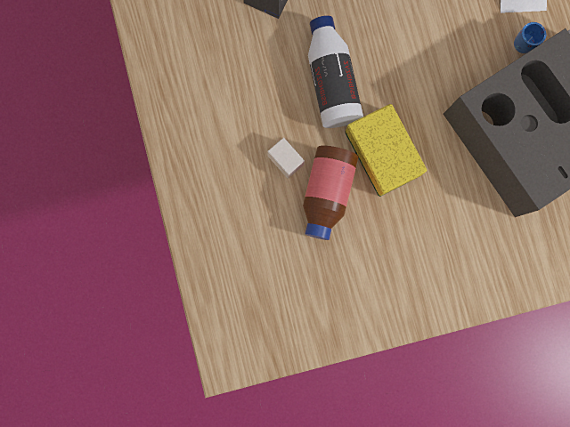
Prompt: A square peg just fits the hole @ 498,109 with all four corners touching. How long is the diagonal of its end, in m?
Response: 0.039 metres

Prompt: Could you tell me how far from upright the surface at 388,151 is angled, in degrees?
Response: 90°

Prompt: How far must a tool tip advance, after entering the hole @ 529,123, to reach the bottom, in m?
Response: 0.006 metres

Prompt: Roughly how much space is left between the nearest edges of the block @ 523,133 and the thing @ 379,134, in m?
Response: 0.061 metres

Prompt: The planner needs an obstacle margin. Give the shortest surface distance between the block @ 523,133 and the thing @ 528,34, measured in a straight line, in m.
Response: 0.004 metres

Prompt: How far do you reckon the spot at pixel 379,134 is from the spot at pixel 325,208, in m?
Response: 0.116 metres

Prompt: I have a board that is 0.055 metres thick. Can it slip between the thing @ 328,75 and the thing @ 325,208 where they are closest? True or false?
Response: false

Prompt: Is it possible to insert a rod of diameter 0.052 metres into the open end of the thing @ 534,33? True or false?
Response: false

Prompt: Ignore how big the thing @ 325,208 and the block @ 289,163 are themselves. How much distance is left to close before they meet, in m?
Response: 0.011 metres

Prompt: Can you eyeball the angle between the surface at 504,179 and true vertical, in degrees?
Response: 0°

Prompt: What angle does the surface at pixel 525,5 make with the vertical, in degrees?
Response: 67°

